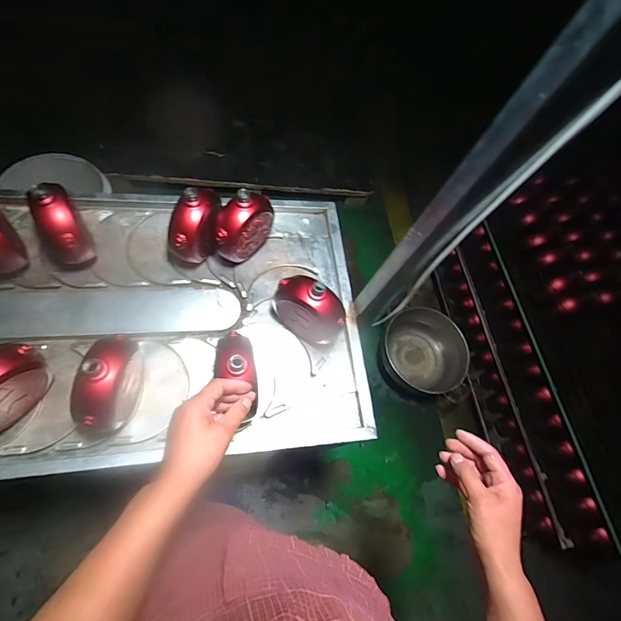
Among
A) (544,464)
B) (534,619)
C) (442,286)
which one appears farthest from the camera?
(442,286)

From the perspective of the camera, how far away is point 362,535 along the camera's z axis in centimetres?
123.9

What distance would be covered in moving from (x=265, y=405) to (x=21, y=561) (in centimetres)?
98.5

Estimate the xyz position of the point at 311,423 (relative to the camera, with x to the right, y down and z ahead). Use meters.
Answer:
(0.001, 0.207, 0.661)

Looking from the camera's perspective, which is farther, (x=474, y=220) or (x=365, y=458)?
(x=365, y=458)

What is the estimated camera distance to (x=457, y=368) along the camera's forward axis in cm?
138.5

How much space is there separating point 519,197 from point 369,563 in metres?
1.330

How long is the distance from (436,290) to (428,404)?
504mm

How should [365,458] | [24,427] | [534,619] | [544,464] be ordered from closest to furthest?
[534,619] < [24,427] < [544,464] < [365,458]

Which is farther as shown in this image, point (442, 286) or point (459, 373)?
point (442, 286)

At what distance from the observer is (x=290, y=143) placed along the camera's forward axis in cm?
161.7

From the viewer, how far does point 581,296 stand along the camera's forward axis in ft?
3.613

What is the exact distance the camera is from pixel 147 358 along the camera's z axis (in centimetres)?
64.6

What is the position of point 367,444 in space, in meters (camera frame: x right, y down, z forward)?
(0.211, 0.499, 1.346)

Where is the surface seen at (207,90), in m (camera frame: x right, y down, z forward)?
(-0.422, -0.904, 1.481)

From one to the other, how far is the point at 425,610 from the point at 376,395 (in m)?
0.684

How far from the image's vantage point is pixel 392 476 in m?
1.304

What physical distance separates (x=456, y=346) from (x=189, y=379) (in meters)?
1.076

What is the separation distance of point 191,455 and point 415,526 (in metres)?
1.169

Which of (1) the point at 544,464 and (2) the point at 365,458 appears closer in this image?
(1) the point at 544,464

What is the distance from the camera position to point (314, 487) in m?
1.281

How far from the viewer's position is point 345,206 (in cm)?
174.0

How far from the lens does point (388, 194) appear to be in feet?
5.531
